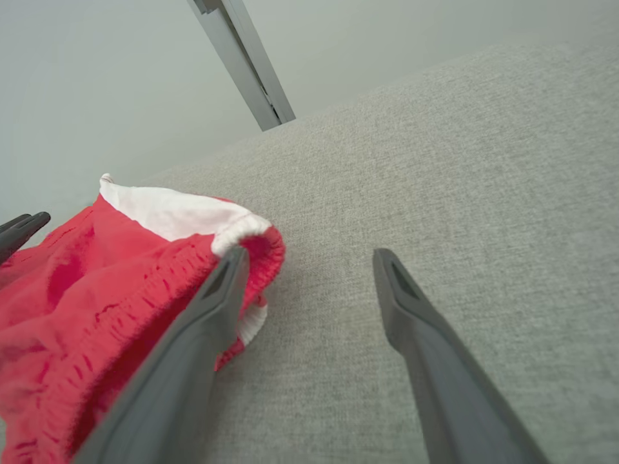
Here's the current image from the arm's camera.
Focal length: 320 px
### For this image, determine the depth of point <315, 163>. A rough figure will do. Reply in plain English.
Point <315, 163> lies at roughly 8 in from the camera.

### Depth estimate for point <362, 173>, please. A rough figure will do. Reply in plain English.
Measured from the camera, point <362, 173> is 7 in away.

### I want to know how far point <347, 147> is from the camera. A rough figure will do. Reply in plain English.
The image puts point <347, 147> at a depth of 8 in.

